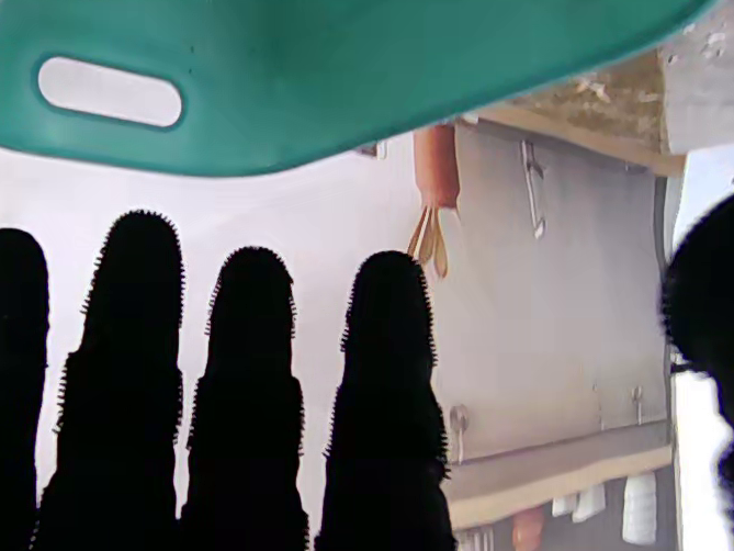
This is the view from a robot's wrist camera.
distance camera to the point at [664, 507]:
105.0 cm
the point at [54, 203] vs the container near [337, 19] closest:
the container near [337, 19]
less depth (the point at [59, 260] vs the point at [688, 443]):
the point at [59, 260]
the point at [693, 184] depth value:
115.8 cm
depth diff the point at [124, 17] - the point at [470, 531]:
-39.7 cm
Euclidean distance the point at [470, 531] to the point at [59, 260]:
52.7 cm
